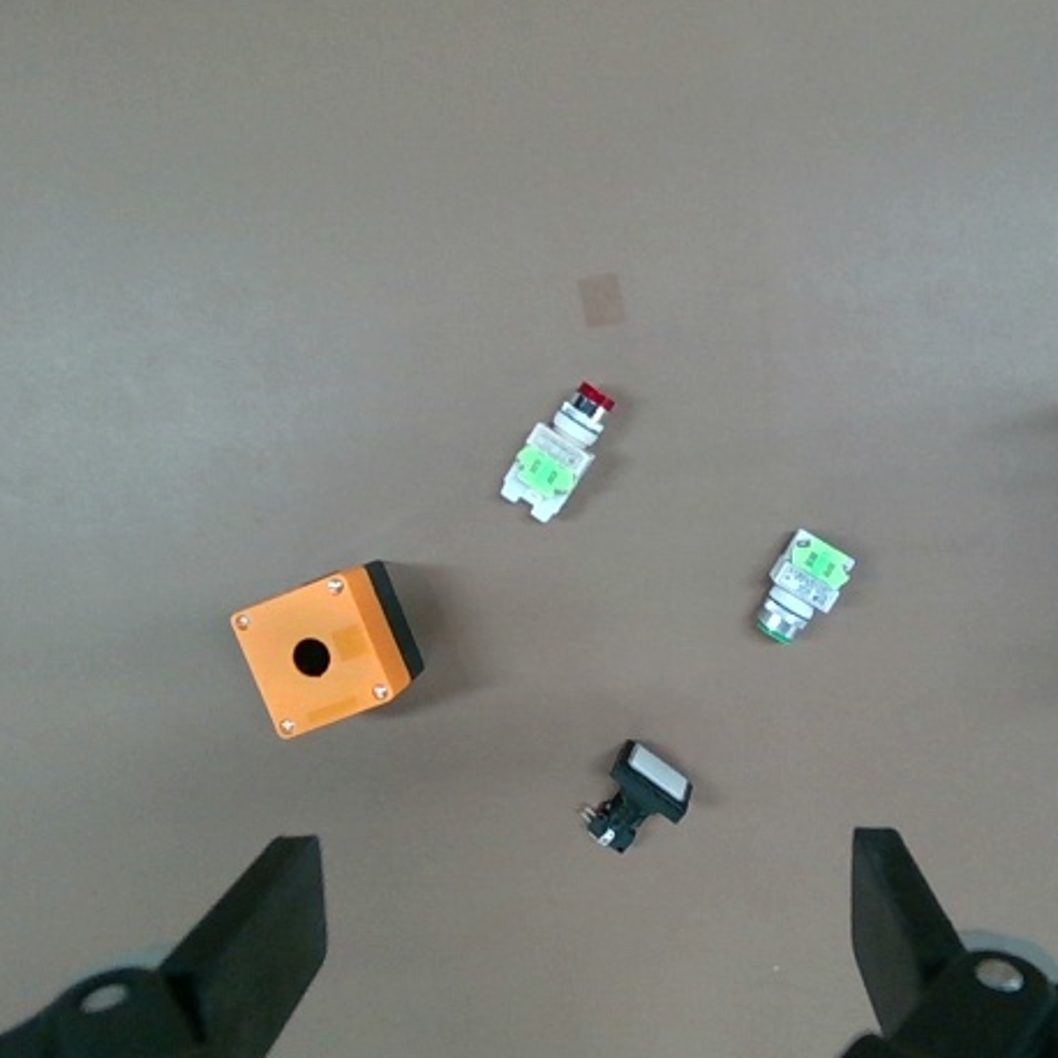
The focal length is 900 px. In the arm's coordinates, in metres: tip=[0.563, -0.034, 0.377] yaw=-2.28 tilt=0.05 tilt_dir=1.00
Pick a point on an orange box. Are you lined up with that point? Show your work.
Orange box: pixel (331, 652)
Going straight down, the gripper lands at: (662, 555)
Error right in the image ≈ -0.183 m
Error up in the image ≈ -0.041 m
Image right, in the arm's axes = (cos(yaw), sin(yaw)) = (cos(-2.28), sin(-2.28)) = (-0.651, -0.759)
Image up, in the arm's axes = (-sin(yaw), cos(yaw)) = (0.759, -0.651)
Move = error right × image right + error up × image up = -0.183 × (-0.651, -0.759) + (-0.041) × (0.759, -0.651) = (0.088, 0.166) m
Goal = tip + move = (0.563, -0.034) + (0.088, 0.166) = (0.651, 0.132) m
Length of the move = √(0.088² + 0.166²) = 0.188 m
Lined up (within 0.02 m)? 0.188 ≥ 0.02, so no
